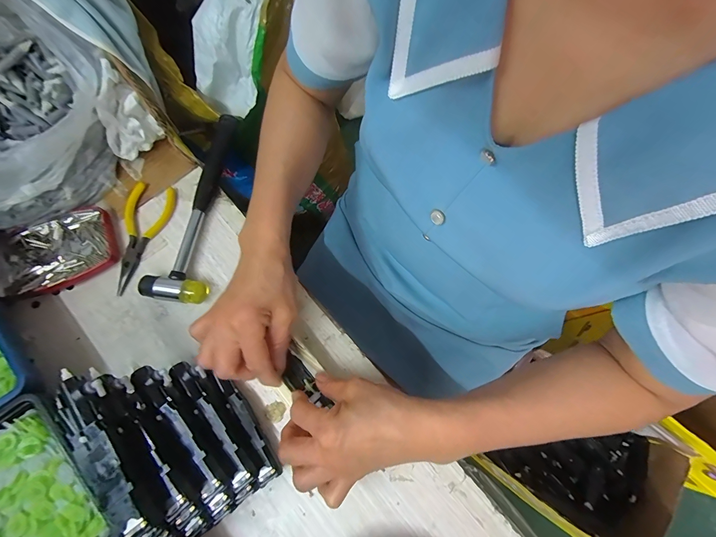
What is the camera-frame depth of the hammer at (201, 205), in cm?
37.1
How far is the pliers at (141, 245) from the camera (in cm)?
36.2
